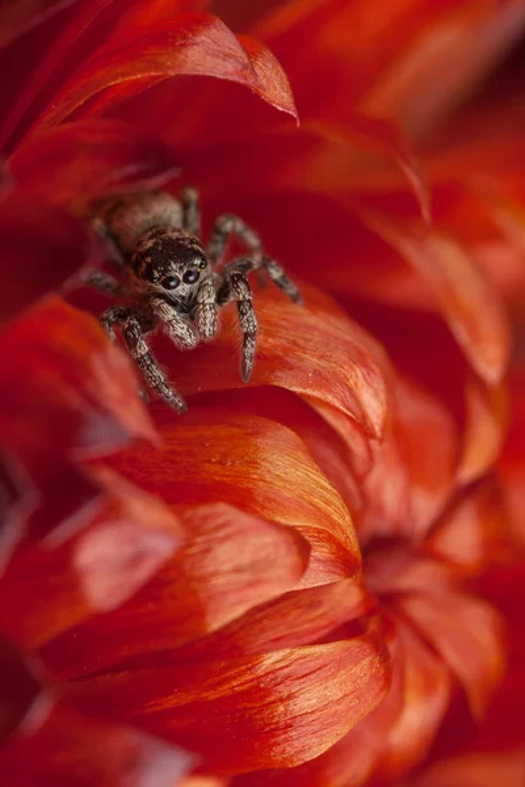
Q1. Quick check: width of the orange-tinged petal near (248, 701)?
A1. Approx. 0.5 centimetres

